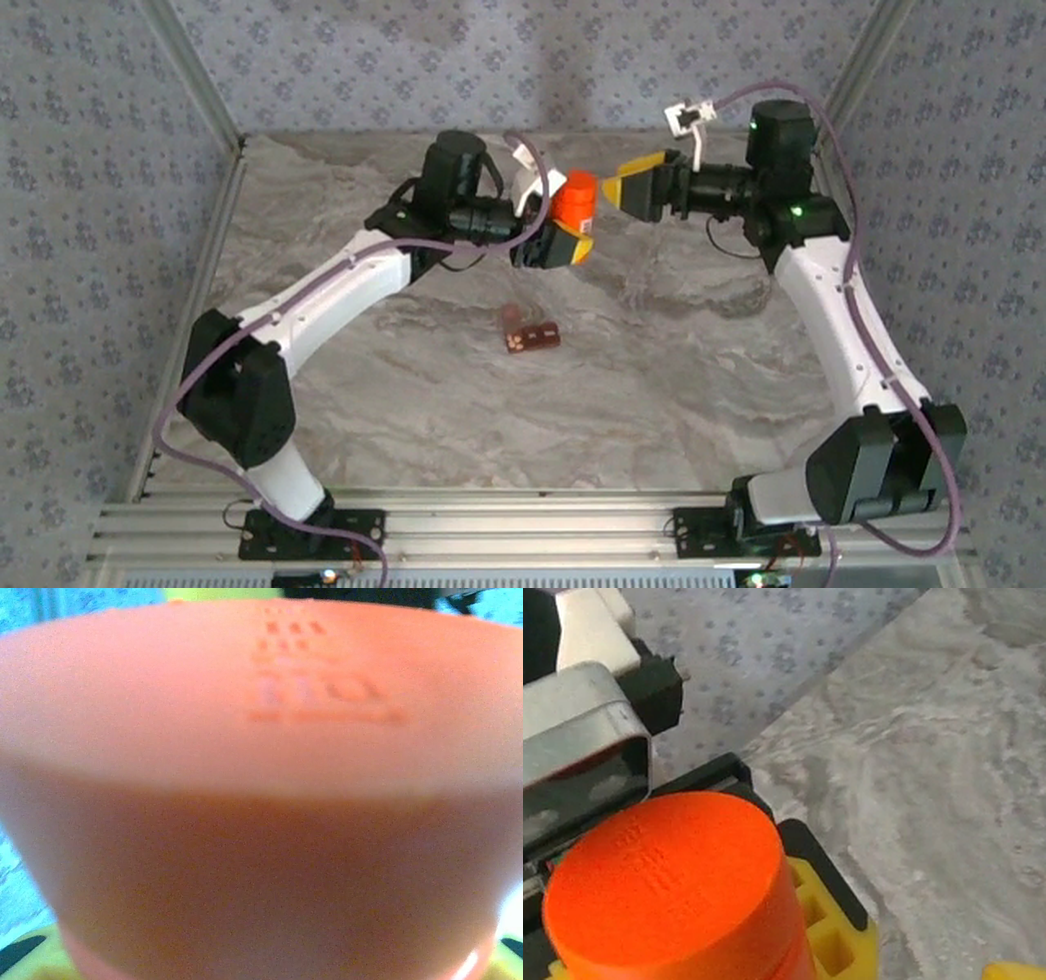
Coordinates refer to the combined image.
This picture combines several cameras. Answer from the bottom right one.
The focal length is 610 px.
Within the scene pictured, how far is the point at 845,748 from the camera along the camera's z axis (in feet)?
2.35

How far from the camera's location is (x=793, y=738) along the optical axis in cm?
78.6

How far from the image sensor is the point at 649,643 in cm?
78.7

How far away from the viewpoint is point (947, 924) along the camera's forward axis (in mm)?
500

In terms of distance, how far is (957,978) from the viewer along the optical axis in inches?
18.32

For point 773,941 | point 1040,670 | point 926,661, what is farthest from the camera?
point 926,661

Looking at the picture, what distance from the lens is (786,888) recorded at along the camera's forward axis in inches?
4.69

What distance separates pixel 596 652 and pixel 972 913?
42.0cm

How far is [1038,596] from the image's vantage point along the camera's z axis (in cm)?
71.2

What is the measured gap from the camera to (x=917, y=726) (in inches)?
26.60

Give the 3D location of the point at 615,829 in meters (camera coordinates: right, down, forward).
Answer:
(-0.036, 0.010, 0.128)

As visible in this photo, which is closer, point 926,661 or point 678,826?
point 678,826

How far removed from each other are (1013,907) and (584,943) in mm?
433

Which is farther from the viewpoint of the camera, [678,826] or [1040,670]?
[1040,670]

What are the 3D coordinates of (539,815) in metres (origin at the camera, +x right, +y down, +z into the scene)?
(-0.055, 0.007, 0.133)

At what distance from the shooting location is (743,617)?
2.719 ft

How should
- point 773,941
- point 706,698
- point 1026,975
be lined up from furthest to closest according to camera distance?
1. point 706,698
2. point 773,941
3. point 1026,975

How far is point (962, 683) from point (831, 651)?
273 millimetres

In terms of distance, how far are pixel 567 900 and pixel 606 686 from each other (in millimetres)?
47

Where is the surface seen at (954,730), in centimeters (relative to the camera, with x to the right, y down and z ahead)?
(17.3, -5.5, 63.9)

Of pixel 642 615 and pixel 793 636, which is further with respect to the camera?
pixel 793 636

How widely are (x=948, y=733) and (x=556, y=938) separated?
1.905 feet

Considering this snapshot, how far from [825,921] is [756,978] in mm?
59
